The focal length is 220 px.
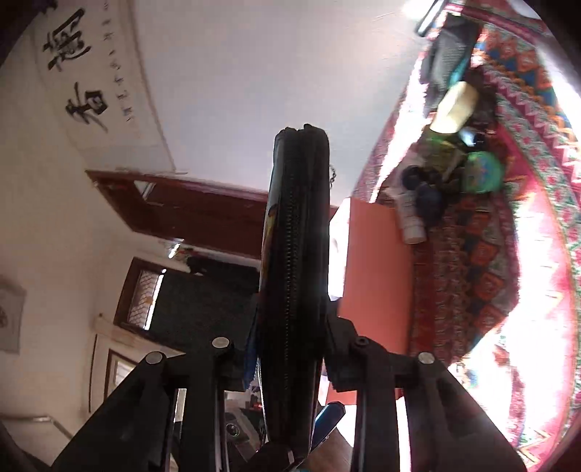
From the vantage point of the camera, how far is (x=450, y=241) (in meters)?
0.264

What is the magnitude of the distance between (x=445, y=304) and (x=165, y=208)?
7.180ft

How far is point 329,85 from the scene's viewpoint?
56.8cm

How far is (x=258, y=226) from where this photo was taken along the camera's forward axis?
194.3 cm

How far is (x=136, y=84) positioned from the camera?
0.544m

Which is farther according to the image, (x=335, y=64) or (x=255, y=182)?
(x=255, y=182)

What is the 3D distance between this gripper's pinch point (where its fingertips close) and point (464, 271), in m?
0.251

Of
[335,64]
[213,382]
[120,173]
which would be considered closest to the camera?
[213,382]

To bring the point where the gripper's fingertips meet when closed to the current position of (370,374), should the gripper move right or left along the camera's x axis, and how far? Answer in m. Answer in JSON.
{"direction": "right", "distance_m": 0.027}

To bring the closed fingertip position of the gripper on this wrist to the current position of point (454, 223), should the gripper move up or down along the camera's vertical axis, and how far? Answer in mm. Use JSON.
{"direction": "up", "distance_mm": 61}

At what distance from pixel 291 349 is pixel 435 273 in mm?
304

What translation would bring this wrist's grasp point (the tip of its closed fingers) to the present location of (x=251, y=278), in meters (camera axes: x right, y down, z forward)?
(-0.361, 0.357, 2.107)

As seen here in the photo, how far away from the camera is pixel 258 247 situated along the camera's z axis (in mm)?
1878

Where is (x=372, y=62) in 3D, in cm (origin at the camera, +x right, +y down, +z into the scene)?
(25.1, -51.9, 46.4)

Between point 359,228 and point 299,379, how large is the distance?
34.4 centimetres

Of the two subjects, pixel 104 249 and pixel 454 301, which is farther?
pixel 104 249

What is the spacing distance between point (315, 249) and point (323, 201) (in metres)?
0.024

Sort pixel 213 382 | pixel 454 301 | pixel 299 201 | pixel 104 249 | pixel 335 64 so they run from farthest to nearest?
pixel 104 249
pixel 335 64
pixel 454 301
pixel 299 201
pixel 213 382

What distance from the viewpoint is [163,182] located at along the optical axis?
1.113 metres

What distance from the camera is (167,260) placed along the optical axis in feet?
7.856

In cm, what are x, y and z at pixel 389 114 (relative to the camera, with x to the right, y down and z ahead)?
(28.2, -34.9, 50.0)

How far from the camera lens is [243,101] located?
0.657 metres

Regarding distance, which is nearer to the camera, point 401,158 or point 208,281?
point 401,158

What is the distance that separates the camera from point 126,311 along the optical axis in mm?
2201

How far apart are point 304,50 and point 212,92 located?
0.344 m

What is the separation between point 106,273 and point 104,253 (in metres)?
0.255

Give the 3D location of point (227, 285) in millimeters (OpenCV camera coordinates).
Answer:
(-644, 497, 2332)
